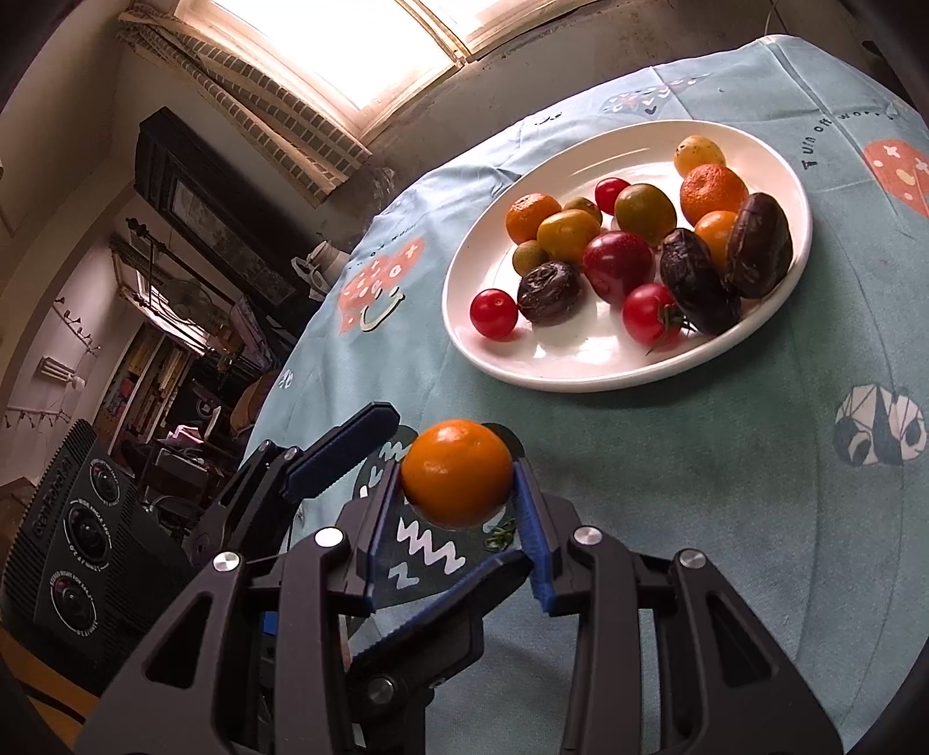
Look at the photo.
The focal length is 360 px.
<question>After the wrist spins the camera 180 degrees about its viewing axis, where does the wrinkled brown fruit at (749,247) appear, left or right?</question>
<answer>left</answer>
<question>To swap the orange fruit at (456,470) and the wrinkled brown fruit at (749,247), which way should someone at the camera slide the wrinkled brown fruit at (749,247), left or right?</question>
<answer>left</answer>
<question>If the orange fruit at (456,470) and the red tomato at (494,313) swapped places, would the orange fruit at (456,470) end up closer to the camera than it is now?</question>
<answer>no</answer>
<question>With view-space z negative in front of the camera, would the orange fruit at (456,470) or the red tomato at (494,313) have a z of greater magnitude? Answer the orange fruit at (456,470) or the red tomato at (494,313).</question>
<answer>the red tomato</answer>
